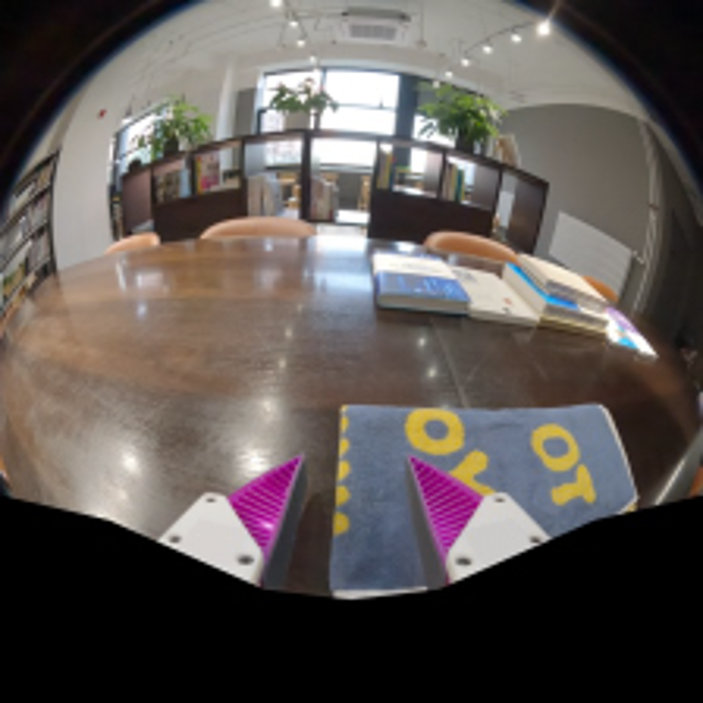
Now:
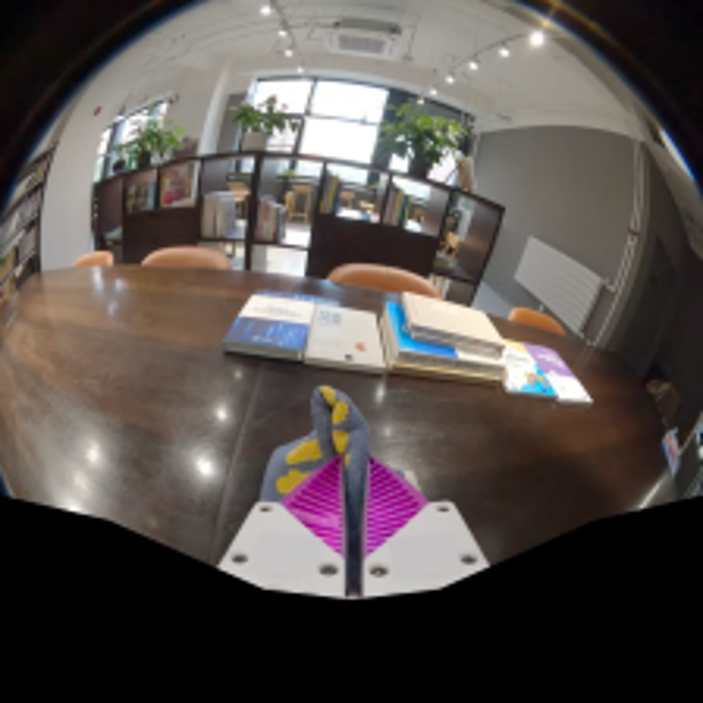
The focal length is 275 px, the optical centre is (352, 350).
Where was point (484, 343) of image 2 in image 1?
[595, 299]
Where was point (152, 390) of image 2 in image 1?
[304, 357]
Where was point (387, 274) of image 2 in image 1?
[476, 242]
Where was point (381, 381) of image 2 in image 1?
[536, 333]
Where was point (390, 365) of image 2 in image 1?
[538, 318]
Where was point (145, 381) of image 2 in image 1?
[286, 347]
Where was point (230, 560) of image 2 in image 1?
on the gripper
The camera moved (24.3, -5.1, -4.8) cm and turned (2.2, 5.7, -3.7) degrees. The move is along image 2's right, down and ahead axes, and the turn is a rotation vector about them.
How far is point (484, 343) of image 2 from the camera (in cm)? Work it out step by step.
Match in image 1: (595, 299)
Lens distortion: too large to triangulate
Estimated depth: about 54.2 cm
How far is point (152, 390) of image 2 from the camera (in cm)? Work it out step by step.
Match in image 1: (304, 357)
Lens distortion: too large to triangulate
Estimated depth: about 36.1 cm
